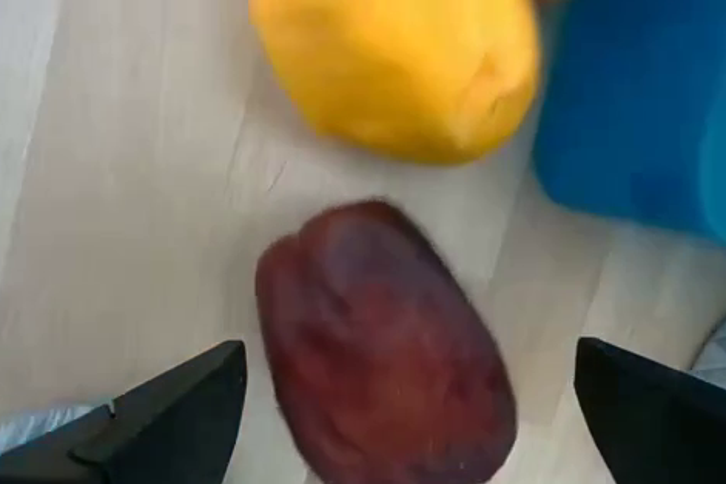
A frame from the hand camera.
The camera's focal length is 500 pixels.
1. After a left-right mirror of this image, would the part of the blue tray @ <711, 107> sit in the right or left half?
left
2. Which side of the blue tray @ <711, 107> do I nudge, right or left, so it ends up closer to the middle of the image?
right
